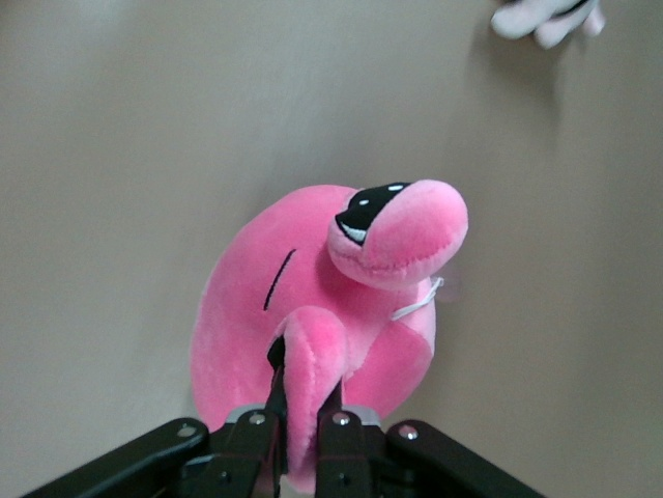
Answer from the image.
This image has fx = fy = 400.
depth reading for pixel (609,339) = 18 inches
farther one between pixel (479,382) and pixel (125,449) = pixel (479,382)
pixel (61,267) camera range = 14 inches
depth reading for pixel (424,168) = 17 inches
